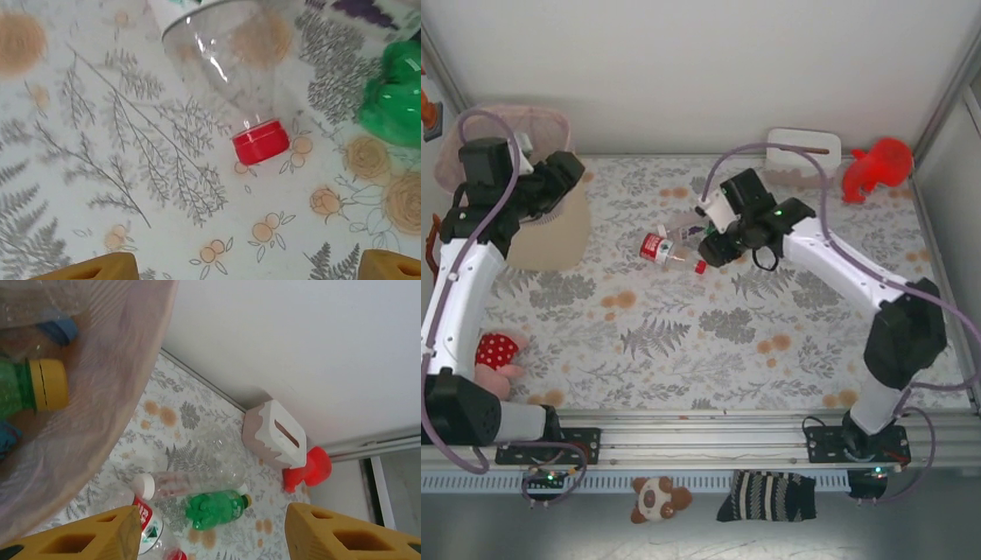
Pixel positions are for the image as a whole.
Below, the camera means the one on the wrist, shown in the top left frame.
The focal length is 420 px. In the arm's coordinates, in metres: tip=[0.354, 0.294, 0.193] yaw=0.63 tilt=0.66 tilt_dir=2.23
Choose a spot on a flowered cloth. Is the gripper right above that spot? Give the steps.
Flowered cloth: at (44, 185)
Where the gripper would land: (254, 228)
Offset right in the image ≈ -0.138 m
Offset up in the image ≈ 0.029 m
Image right, in the arm's axes = (cos(yaw), sin(yaw)) = (cos(0.63), sin(0.63)) = (0.808, 0.589)
Image up, in the arm's axes = (-sin(yaw), cos(yaw)) = (-0.589, 0.808)
Move = offset right × image right + offset up × image up = -0.138 × (0.808, 0.589) + 0.029 × (-0.589, 0.808) = (-0.129, -0.058) m
Goal = tip + move = (0.354, 0.294) + (-0.129, -0.058) = (0.225, 0.236) m
Distance to move = √((-0.129)² + (-0.058)²) = 0.141 m
Lined up (within 0.02 m)? 0.141 ≥ 0.02, so no
